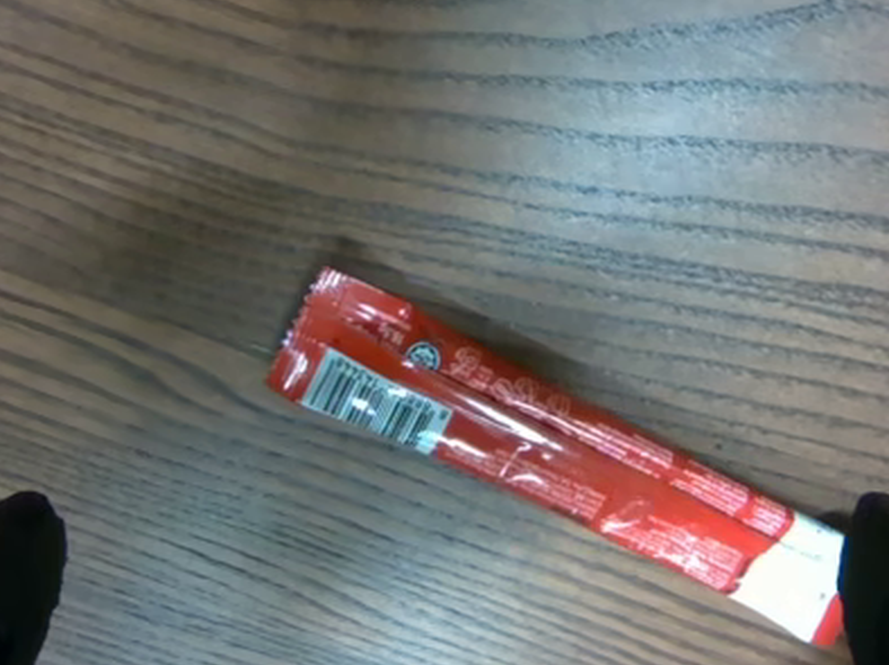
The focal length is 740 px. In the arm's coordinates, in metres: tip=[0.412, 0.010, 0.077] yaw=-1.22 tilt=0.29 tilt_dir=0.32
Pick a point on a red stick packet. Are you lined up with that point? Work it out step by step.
Red stick packet: pixel (344, 375)
Where the gripper would land: (433, 371)
Error right in the image ≈ -0.020 m
Error up in the image ≈ -0.001 m
Image right, in the arm's axes = (cos(yaw), sin(yaw)) = (cos(-1.22), sin(-1.22)) = (0.344, -0.939)
Image up, in the arm's axes = (-sin(yaw), cos(yaw)) = (0.939, 0.344)
Move = error right * image right + error up * image up = -0.020 * (0.344, -0.939) + (-0.001) * (0.939, 0.344) = (-0.008, 0.018) m
Goal = tip + move = (0.412, 0.010) + (-0.008, 0.018) = (0.404, 0.028) m
Length of the move = sqrt((-0.008)^2 + 0.018^2) = 0.01970 m
Lined up (within 0.02 m)? 0.01970 < 0.02, so yes
